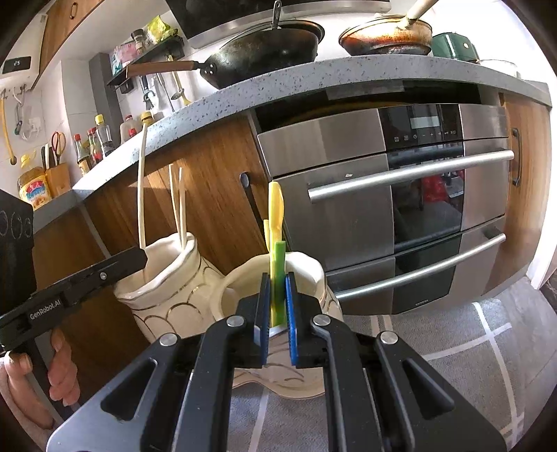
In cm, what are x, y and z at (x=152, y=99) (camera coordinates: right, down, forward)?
(-54.4, -56.1, 69.9)

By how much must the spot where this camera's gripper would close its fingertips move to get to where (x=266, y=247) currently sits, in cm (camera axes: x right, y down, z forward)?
(-2.0, 0.0, 26.5)

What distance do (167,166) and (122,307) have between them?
416 millimetres

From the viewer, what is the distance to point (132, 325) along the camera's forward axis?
0.458 metres

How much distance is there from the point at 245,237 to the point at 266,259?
0.224m

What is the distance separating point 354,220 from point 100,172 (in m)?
0.500

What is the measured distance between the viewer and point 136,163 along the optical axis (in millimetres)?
317

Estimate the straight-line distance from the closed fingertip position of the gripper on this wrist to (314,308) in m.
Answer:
0.043

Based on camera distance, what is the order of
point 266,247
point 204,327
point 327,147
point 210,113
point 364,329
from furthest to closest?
point 266,247 → point 327,147 → point 210,113 → point 364,329 → point 204,327

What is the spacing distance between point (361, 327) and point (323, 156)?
24.9cm

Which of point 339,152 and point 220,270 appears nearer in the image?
point 339,152

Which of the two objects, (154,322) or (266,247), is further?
(266,247)

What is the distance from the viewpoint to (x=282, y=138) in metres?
0.307

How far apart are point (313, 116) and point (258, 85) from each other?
0.101m

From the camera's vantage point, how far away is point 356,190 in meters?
0.294

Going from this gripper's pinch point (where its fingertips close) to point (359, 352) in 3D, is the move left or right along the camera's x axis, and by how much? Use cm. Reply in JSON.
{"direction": "right", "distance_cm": 2.7}

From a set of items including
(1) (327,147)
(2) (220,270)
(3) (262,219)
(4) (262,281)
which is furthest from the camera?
(2) (220,270)

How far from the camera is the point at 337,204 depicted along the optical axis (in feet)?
1.151

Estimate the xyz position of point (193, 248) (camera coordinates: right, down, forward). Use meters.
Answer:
(-0.059, 0.015, 0.144)

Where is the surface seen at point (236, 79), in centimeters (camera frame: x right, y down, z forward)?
(-10.0, -37.1, 43.5)

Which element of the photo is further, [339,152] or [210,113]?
[339,152]

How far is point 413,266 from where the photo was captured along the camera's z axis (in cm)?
39.9

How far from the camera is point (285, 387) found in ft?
0.466

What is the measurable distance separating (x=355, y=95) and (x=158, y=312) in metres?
0.467

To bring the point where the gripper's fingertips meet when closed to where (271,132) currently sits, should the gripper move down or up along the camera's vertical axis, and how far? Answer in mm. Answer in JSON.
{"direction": "up", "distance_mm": 181}

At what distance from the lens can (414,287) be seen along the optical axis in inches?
16.73

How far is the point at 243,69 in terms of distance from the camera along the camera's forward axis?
1.316 feet
